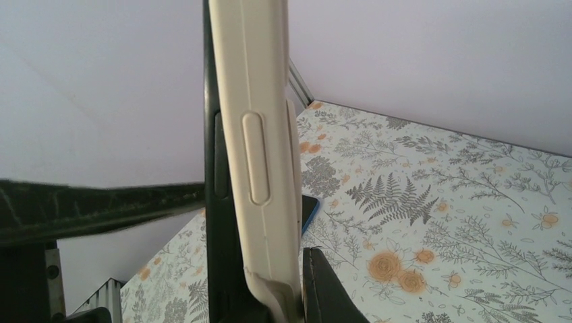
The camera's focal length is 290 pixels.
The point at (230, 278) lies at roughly 6.7 centimetres from the camera.
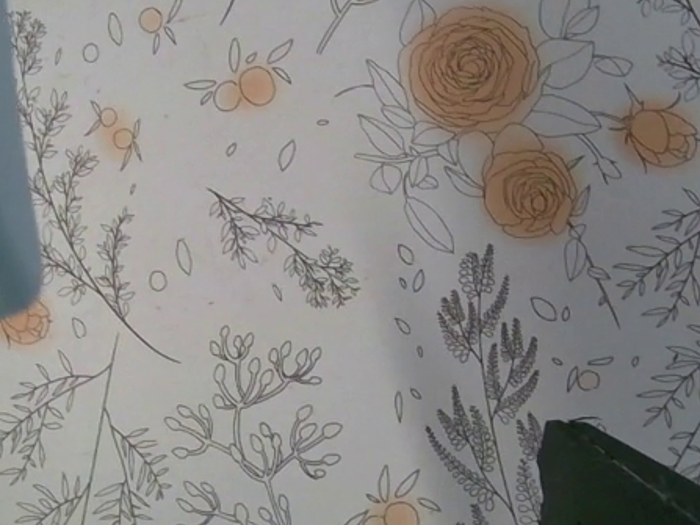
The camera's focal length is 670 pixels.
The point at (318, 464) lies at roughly 20.7 centimetres from the camera.
